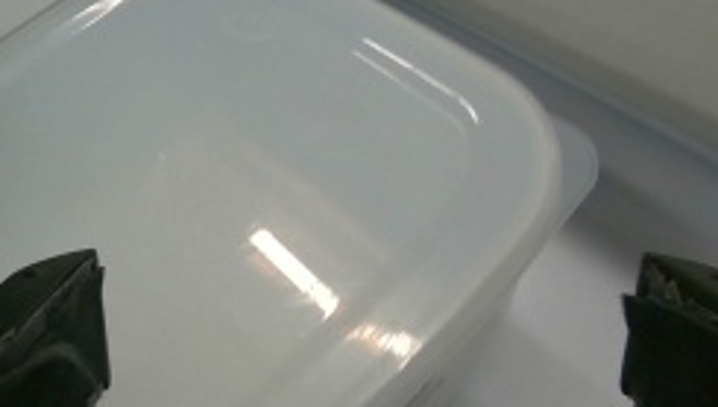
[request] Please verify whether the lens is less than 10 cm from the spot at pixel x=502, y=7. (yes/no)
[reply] no
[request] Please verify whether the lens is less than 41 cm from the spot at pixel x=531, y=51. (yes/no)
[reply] yes
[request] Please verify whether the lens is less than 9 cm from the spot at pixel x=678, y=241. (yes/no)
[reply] no
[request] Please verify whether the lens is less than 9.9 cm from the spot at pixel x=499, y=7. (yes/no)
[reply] no
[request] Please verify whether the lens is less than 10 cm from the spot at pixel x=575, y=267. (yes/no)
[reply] no
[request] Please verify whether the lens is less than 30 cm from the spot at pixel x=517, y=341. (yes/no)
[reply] yes
